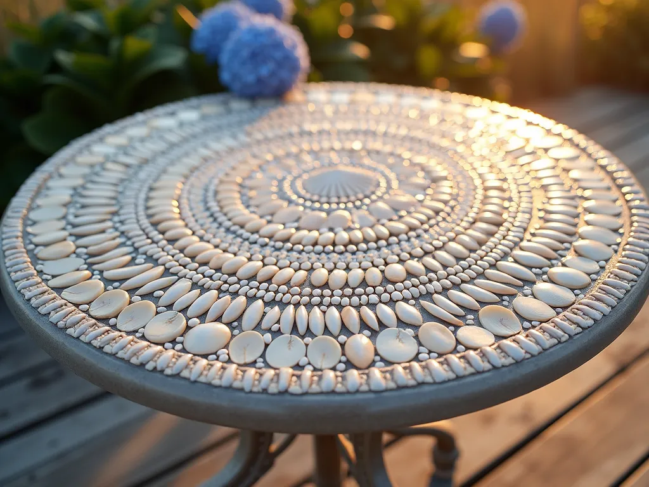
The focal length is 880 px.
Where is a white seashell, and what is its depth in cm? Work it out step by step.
Pixel: (127, 272)
Edges: (104, 277), (153, 266)
Size in the image = sqrt((153 - 104)^2 + (277 - 266)^2) = 50 px
Actual size ≈ 5.3 cm
Depth = focal length * actual size / size in the image = 880 * 5.3 / 50 = 93.3 cm
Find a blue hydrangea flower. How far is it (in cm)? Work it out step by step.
Pixel: (263, 58)
Edges: (218, 76), (305, 43)
Size in the image = sqrt((305 - 218)^2 + (76 - 43)^2) = 93 px
Actual size ≈ 13.5 cm
Depth = focal length * actual size / size in the image = 880 * 13.5 / 93 = 127.7 cm
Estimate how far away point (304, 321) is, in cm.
87.9
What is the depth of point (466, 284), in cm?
91.7
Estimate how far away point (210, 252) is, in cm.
96.3
